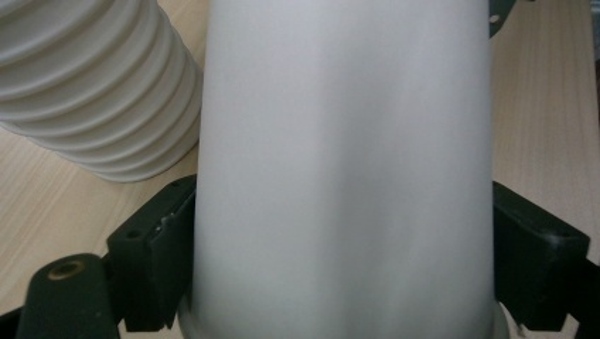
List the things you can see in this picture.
There is a smooth pale cup-like object between black gripper fingers, a ridged pale object beside it, and a light wood-grain surface.
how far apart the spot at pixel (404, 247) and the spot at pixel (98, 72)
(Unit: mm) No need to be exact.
123 mm
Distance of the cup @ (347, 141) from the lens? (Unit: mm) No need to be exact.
52 mm
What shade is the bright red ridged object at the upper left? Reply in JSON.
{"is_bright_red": false, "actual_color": "white or light grey"}
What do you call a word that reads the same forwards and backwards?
A word that reads the same in both directions is called a palindrome.
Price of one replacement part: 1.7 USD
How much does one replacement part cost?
1.7 USD
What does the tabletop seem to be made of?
Light wood or wood-look laminate
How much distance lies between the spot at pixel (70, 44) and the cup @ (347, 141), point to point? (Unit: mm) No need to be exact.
107 mm
